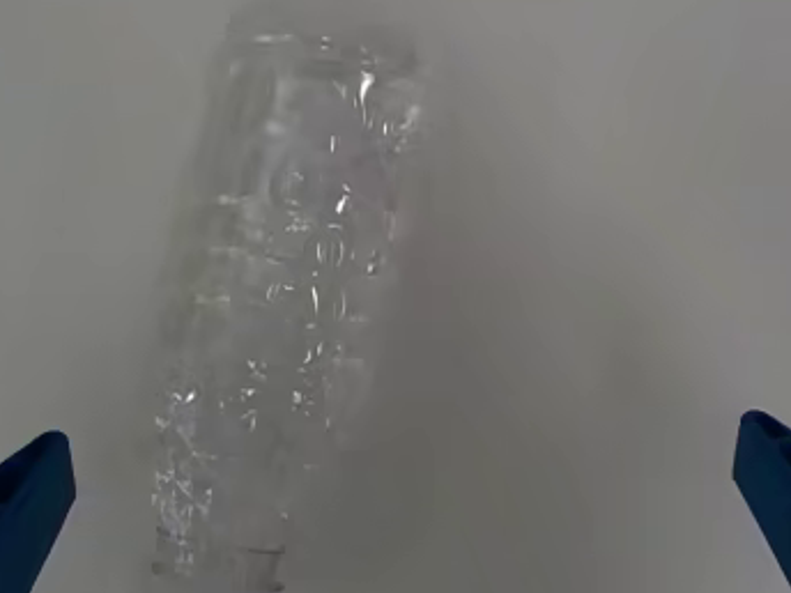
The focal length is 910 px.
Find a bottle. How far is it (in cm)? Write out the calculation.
Pixel: (283, 274)
Opposite edges: (174, 282), (380, 327)
Size in pixels = sqrt((380 - 174)^2 + (327 - 282)^2) = 211 px
Actual size ≈ 6.3 cm
Distance = focal length * actual size / size in pixels = 910 * 6.3 / 211 = 27.2 cm
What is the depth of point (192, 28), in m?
0.295
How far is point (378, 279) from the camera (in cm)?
26.2
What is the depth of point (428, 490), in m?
0.243
